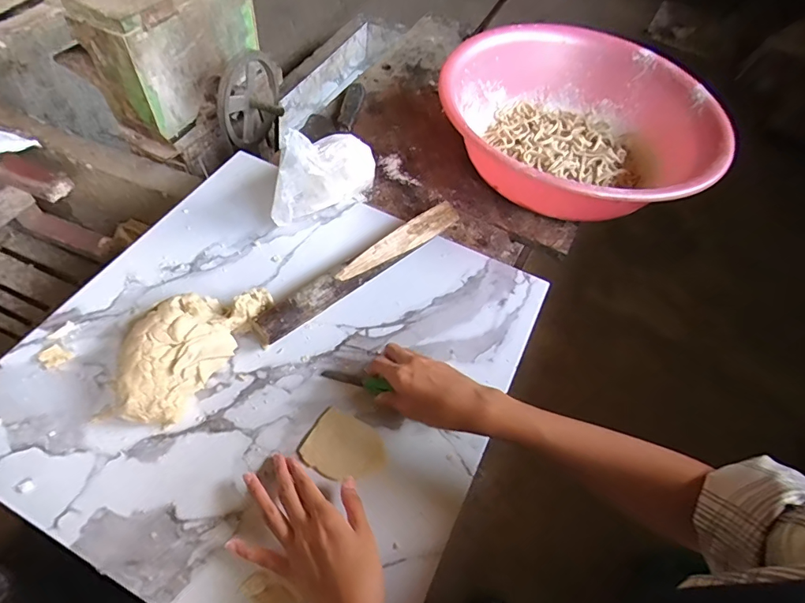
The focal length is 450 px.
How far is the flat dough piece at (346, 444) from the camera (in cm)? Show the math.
Opposite edges: (313, 424), (382, 468)
Physical size ≈ 8.2 cm
Size in pixels = √((382 − 313)² + (468 − 424)²) = 82 px
Distance from the camera = focal length × physical size / size in pixels = 450 × 8.2 / 82 = 45.0 cm
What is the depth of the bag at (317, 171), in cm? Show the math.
Opposite edges: (277, 177), (374, 177)
Physical size ≈ 12.8 cm
Size in pixels = 374 − 277 = 97 px
Distance from the camera = focal length × physical size / size in pixels = 450 × 12.8 / 97 = 59.4 cm
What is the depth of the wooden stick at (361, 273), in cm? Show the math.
Opposite edges: (254, 334), (454, 209)
Physical size ≈ 29.3 cm
Size in pixels = √((454 − 254)² + (334 − 209)²) = 236 px
Distance from the camera = focal length × physical size / size in pixels = 450 × 29.3 / 236 = 55.9 cm
